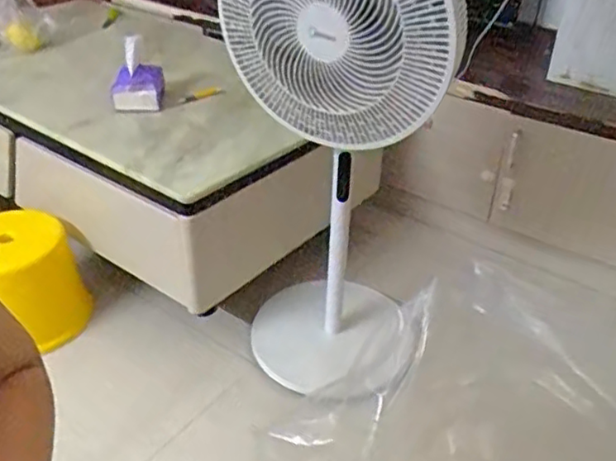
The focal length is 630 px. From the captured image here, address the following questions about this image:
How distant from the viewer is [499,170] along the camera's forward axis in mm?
1635

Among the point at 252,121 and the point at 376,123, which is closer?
the point at 376,123

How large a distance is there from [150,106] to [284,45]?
49.5 cm

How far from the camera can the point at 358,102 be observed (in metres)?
0.940

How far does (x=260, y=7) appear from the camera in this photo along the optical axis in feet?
3.010

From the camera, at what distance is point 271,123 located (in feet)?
4.686

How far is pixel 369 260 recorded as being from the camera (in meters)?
1.946

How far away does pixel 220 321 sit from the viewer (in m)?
1.462

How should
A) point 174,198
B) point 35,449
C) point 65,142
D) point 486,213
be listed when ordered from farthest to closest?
point 486,213, point 65,142, point 174,198, point 35,449

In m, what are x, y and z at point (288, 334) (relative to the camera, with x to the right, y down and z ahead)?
(-0.047, 0.246, 1.490)

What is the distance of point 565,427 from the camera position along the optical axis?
76.6 centimetres

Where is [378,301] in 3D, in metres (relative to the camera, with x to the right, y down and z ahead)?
(0.162, 0.165, 1.444)

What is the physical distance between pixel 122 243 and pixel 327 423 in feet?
2.339

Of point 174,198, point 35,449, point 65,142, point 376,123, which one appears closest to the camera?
point 35,449

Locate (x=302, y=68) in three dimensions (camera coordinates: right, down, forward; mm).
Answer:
(-9, -243, 941)

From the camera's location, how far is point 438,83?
34.71 inches

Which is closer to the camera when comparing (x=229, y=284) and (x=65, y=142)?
(x=65, y=142)

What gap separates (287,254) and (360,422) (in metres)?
0.728

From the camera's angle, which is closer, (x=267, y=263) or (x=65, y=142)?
(x=65, y=142)

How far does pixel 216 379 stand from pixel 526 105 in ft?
3.067

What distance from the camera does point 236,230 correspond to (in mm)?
1463

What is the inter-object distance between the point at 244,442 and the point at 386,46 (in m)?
0.813

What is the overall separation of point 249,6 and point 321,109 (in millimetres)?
185
